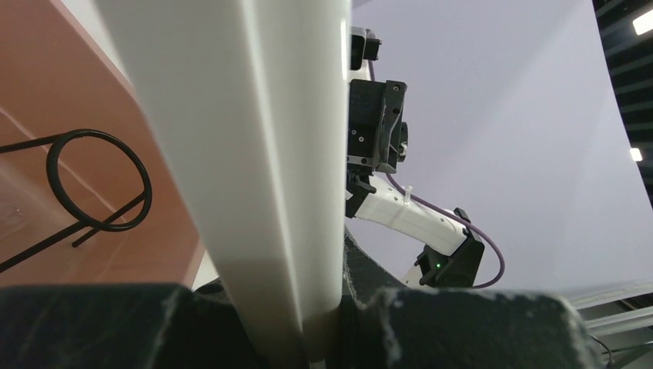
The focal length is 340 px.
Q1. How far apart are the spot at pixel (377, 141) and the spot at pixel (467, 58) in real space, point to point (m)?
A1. About 0.691 m apart.

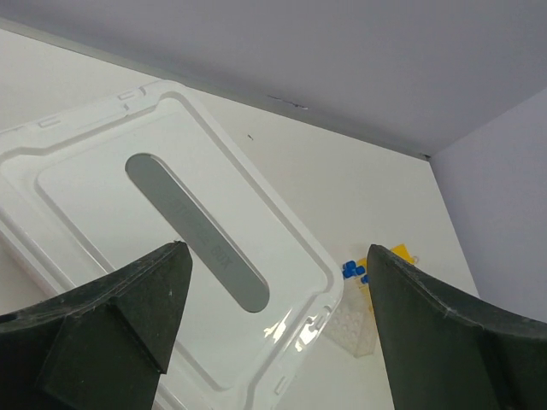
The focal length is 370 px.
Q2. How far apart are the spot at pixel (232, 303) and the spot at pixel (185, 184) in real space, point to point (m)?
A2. About 0.111 m apart.

